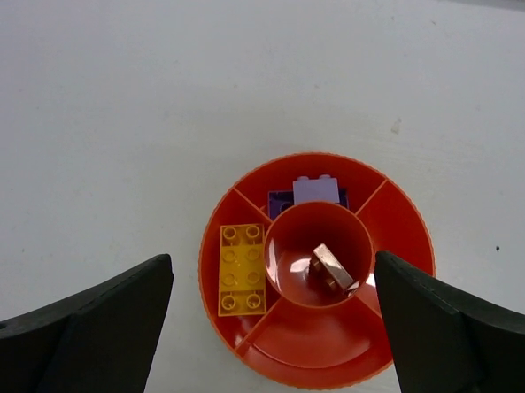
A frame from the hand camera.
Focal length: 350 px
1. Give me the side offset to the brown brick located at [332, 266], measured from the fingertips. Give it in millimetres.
Right by 34 millimetres
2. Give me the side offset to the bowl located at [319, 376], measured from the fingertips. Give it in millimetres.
Right by 26 millimetres
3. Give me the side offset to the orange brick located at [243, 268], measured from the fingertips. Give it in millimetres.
Left by 22 millimetres
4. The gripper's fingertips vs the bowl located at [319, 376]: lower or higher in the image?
Higher
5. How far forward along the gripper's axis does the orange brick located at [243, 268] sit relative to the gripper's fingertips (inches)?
Roughly 1.6 inches
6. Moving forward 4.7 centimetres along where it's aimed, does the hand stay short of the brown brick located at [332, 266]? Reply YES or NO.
NO
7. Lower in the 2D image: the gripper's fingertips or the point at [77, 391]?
The point at [77, 391]
